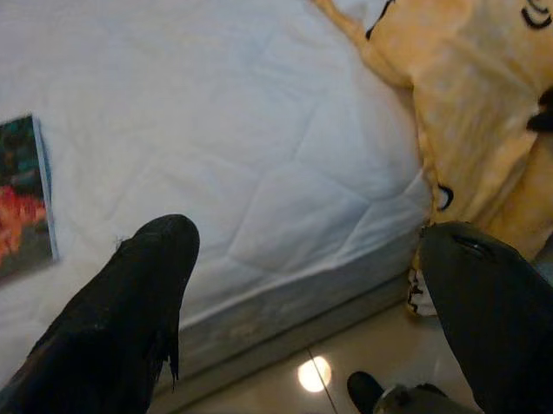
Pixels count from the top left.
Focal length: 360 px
The spot at 268,96 appears at a camera distance of three hundred seventy-four millimetres.
Seen from the camera, the spot at 304,141 lies at a depth of three hundred forty-nine millimetres.
The spot at 103,97 sits four hundred twenty millimetres from the camera.
The spot at 76,192 appears at a camera distance of three hundred sixty millimetres.
Measured point to point, the spot at 202,99 and the spot at 204,312 are two hundred twenty-six millimetres apart.
Seen from the camera, the spot at 202,99 lies at a depth of three hundred eighty-nine millimetres.
The range from the camera to the spot at 204,312 is three hundred sixty millimetres.
From the lens, the spot at 256,183 is about three hundred forty-four millimetres away.
